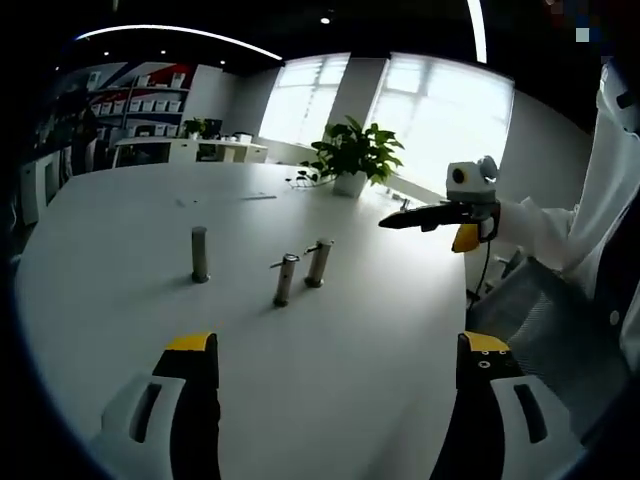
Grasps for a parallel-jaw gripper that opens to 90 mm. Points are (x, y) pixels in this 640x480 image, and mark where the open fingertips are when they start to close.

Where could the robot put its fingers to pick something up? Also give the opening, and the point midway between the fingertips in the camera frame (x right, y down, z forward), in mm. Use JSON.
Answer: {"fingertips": [[183, 254], [215, 253]], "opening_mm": 41, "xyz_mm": [-154, 11, 209]}

